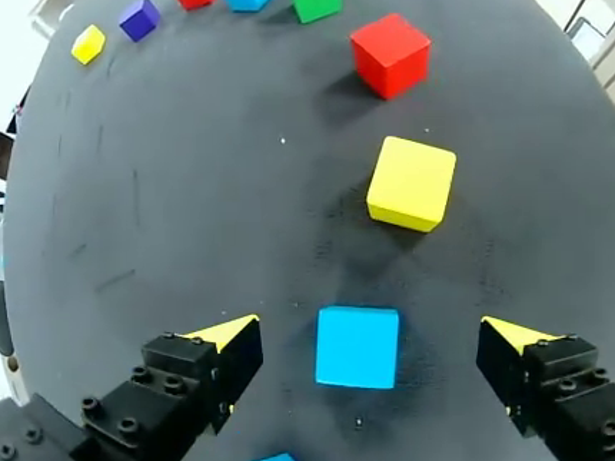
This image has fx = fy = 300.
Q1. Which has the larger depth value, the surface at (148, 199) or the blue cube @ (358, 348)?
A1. Looking at the surface at (148, 199) and the blue cube @ (358, 348), the one further back is the surface at (148, 199).

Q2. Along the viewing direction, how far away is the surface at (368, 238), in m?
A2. The z-distance from the camera to the surface at (368, 238) is 0.139m.

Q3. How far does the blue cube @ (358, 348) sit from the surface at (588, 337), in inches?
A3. The real-world distance between the surface at (588, 337) and the blue cube @ (358, 348) is approximately 4.9in.

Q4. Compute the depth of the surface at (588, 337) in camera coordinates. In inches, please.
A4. Seen from the camera, the surface at (588, 337) lies at a depth of 3.8in.

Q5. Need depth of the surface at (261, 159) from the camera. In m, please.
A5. Measured from the camera, the surface at (261, 159) is 0.161m away.

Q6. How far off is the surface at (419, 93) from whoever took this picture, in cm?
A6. From where the picture was taken, the surface at (419, 93) is about 14.4cm away.

